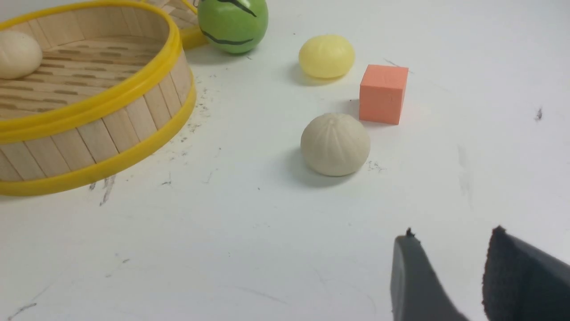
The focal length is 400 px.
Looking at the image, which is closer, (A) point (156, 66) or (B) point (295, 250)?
(B) point (295, 250)

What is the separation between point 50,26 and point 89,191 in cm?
22.2

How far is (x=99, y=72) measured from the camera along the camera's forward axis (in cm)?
40.1

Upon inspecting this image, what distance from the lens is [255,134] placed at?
0.357 meters

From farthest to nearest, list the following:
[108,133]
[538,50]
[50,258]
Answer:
[538,50] → [108,133] → [50,258]

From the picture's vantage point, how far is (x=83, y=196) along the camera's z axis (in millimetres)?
317

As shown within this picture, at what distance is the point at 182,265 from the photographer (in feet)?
0.862

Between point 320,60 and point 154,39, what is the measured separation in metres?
0.181

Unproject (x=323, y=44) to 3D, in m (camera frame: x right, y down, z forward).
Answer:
(0.029, -0.118, 0.387)

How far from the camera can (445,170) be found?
1.000ft

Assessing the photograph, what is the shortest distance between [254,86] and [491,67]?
23.6 centimetres

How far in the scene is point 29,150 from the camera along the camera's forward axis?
0.963 ft

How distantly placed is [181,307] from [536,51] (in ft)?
1.351

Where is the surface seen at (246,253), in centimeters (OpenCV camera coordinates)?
(-3.1, 5.6, 26.6)

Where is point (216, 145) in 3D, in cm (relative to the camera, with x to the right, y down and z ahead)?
(-6.7, -1.9, 35.0)

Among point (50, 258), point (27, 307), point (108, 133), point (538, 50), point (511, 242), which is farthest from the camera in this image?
point (538, 50)

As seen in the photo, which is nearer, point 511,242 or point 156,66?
point 511,242

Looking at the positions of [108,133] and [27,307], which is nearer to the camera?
[27,307]

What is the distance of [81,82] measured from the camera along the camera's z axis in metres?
0.391

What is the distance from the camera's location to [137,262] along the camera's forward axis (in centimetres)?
26.8

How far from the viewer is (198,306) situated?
0.241 metres

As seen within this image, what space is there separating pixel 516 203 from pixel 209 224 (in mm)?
212

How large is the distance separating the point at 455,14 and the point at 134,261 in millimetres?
447
